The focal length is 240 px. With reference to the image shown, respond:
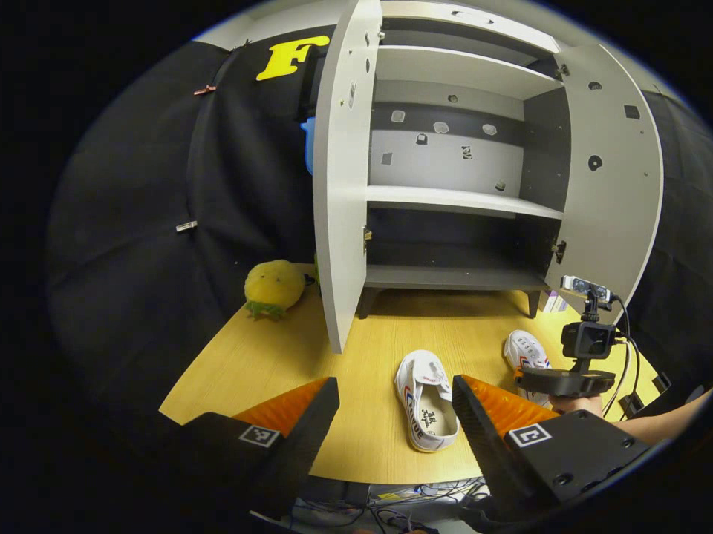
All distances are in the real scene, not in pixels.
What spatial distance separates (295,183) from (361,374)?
28.43 inches

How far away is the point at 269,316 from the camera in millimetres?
558

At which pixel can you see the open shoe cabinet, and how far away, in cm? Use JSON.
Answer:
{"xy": [453, 200], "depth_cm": 42.0}

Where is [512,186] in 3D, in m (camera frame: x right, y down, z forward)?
(0.495, -0.304, 0.606)

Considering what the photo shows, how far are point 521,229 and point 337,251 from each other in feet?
2.040

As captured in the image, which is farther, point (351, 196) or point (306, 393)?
point (351, 196)

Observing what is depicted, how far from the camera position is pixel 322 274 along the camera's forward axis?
0.806ft

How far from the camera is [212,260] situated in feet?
2.849

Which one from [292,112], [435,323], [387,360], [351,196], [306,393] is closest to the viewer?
[306,393]

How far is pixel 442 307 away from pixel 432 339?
136 mm

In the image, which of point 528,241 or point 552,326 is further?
point 528,241

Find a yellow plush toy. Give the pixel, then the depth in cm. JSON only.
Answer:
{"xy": [273, 285], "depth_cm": 54.3}

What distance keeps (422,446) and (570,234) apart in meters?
0.539

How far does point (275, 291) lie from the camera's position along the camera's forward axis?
53.9 centimetres

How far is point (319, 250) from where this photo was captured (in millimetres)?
234

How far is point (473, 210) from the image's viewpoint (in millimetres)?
662

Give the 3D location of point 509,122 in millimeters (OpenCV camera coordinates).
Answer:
(472, -547, 511)

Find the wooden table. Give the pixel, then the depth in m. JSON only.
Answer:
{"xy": [379, 333], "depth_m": 0.500}

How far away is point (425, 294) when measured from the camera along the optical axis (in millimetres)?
641

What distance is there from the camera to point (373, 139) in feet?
2.133
